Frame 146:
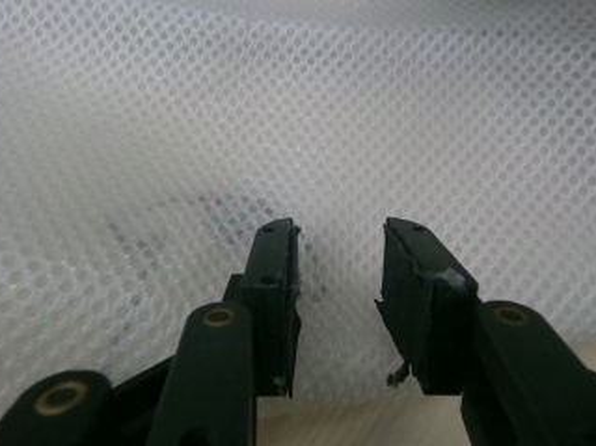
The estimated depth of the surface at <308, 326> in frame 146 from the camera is 10.8cm.
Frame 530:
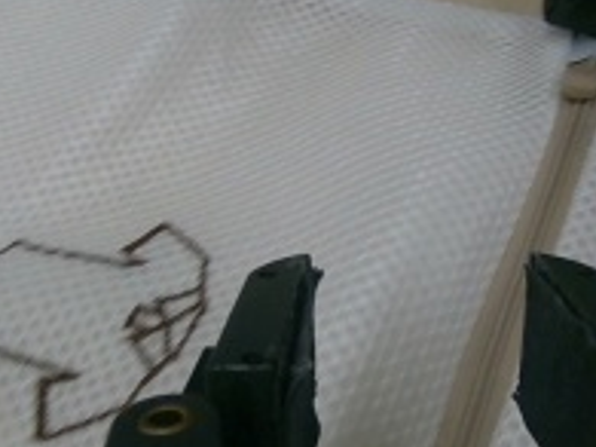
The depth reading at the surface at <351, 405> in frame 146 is 10.5cm.
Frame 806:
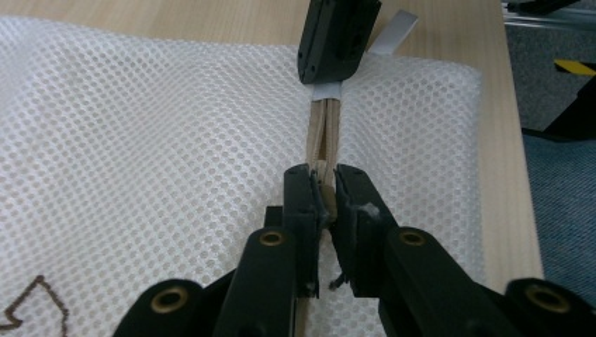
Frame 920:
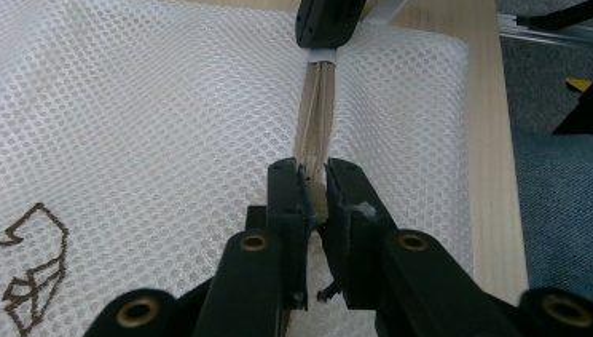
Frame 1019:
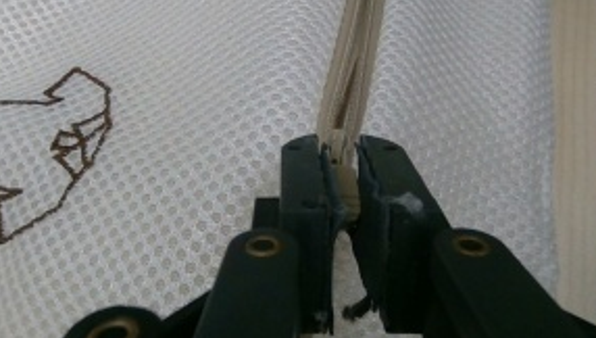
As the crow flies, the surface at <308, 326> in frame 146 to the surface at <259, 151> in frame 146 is 6.9cm.
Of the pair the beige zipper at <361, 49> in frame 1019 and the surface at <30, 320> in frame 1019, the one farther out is the beige zipper at <361, 49> in frame 1019.
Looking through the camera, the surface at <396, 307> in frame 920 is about 6.7cm away.
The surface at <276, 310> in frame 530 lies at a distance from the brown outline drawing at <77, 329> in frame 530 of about 10.2cm.
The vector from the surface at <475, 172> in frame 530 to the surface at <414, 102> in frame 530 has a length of 3.2cm.
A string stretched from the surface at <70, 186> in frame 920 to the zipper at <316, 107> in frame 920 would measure 10.5cm.
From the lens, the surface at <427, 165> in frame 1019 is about 13.9cm away.
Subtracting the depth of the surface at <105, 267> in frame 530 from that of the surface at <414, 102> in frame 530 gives 2.7cm.
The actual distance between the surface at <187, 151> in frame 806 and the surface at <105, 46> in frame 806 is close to 7.4cm.
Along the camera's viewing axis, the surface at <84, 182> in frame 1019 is 14.0cm out.
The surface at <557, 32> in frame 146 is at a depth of 15.2cm.
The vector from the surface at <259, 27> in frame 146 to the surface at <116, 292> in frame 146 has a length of 11.0cm.
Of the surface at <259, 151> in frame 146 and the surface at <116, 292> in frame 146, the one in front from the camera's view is the surface at <116, 292> in frame 146.
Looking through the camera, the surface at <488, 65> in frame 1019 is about 15.3cm away.
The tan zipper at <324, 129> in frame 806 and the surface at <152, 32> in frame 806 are 10.8cm apart.
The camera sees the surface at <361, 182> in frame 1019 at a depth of 9.0cm.
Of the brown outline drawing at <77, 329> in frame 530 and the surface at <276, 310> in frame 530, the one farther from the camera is the brown outline drawing at <77, 329> in frame 530.
